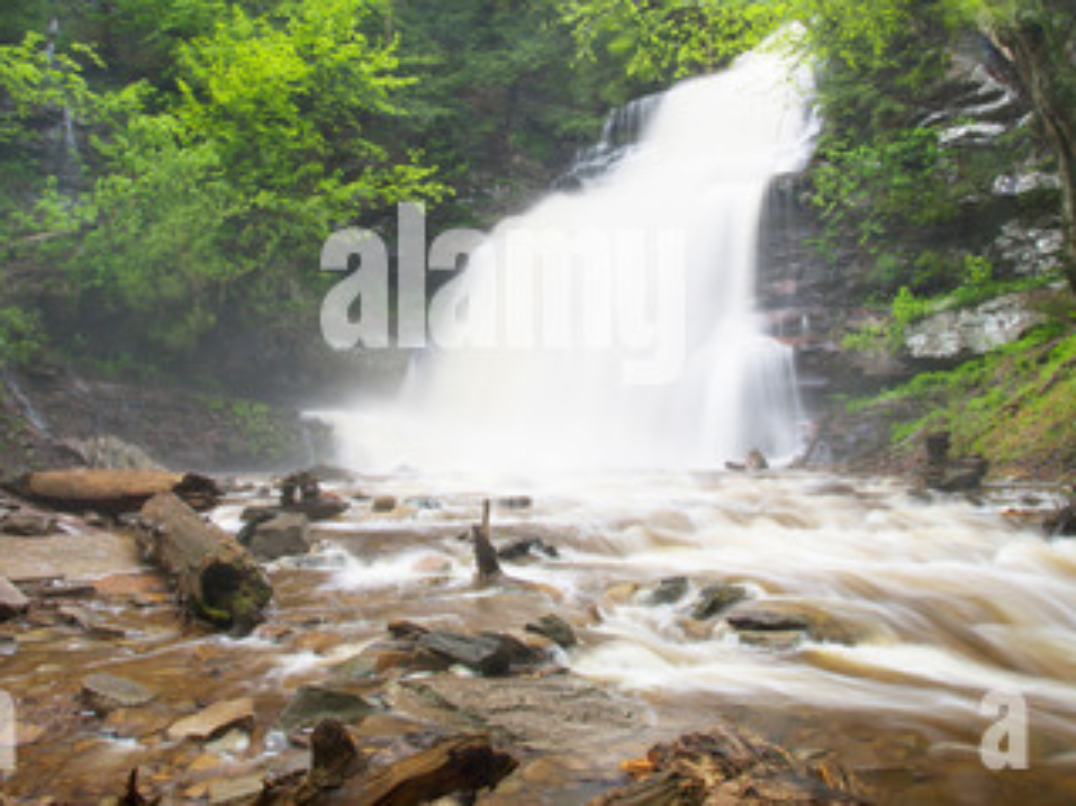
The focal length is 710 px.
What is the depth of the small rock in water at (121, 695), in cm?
280.5
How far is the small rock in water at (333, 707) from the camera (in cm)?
264.8
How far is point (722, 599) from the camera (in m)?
4.42
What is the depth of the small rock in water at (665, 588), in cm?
461.3
